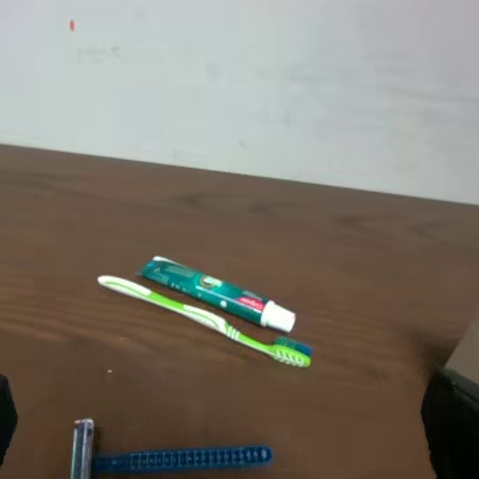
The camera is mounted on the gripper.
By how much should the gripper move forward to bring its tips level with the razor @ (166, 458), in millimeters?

96 millimeters

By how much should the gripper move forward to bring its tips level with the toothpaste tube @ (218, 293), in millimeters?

233 millimeters

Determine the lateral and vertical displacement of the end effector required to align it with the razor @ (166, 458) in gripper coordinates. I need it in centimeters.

left: 2.3 centimeters and down: 14.8 centimeters

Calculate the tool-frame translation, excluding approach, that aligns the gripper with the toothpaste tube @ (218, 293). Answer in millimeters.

right: 9 millimeters and down: 125 millimeters

